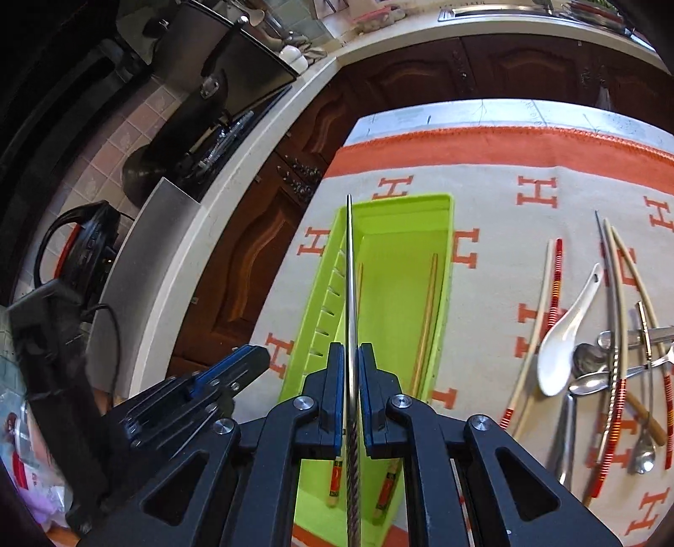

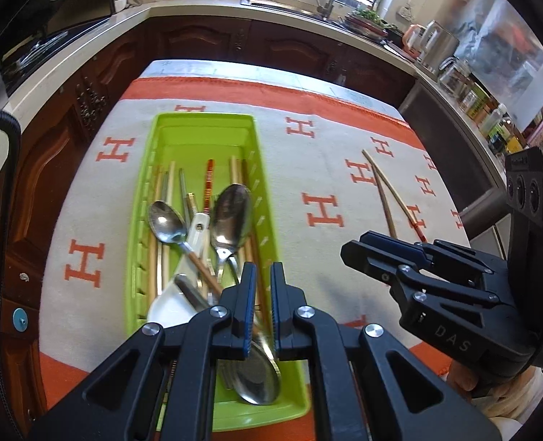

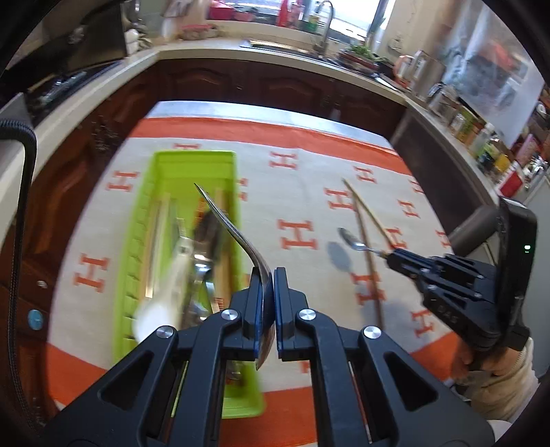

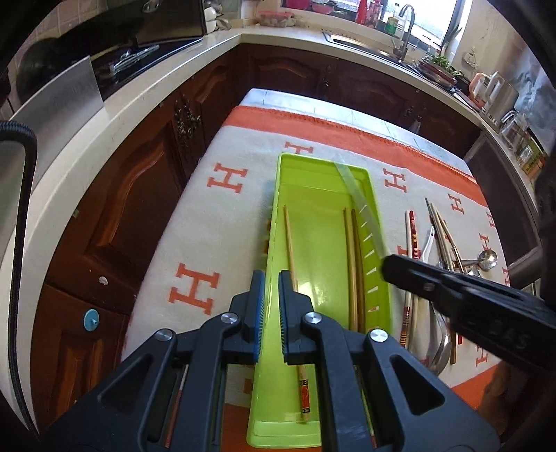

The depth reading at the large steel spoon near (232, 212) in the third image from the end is 7.7 inches.
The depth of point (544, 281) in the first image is 6.8 inches.
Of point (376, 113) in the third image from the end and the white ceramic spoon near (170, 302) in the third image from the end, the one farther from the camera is point (376, 113) in the third image from the end.
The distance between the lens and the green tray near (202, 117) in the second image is 9.0 inches.
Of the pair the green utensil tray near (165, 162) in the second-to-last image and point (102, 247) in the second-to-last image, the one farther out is the green utensil tray near (165, 162) in the second-to-last image.
